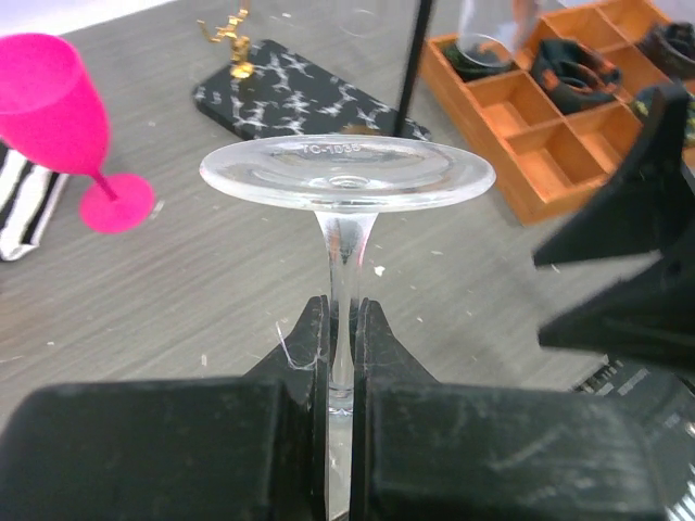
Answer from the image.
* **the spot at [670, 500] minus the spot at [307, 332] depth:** -8.1 cm
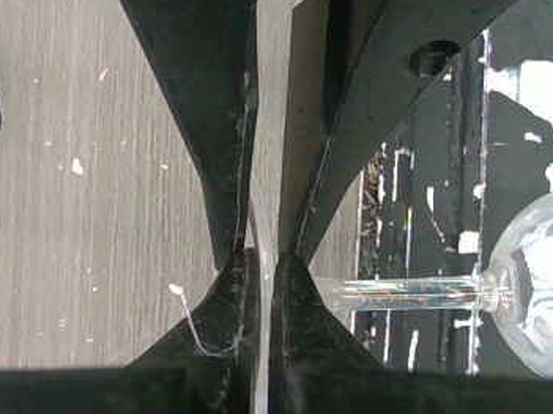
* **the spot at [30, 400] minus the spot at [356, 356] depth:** -5.3 cm
